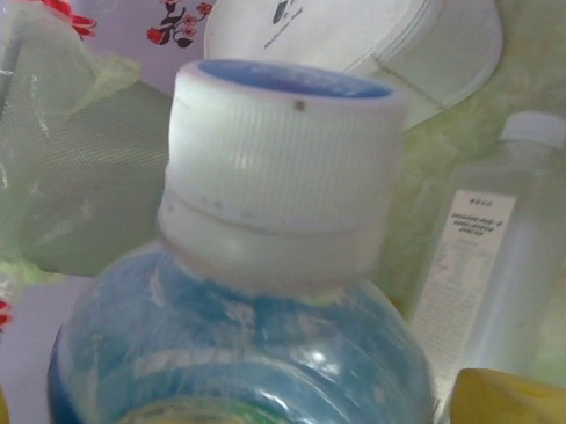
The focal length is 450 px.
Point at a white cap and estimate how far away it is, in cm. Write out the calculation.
Position in the image: (544, 128)
Edges: (533, 140), (537, 111)
Apparent size = sqrt((537 - 533)^2 + (140 - 111)^2) = 29 px
True size ≈ 1.6 cm
Depth = focal length * true size / apparent size = 450 * 1.6 / 29 = 24.8 cm
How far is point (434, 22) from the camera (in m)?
0.280
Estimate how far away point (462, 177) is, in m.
0.258
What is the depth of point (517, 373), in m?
0.246
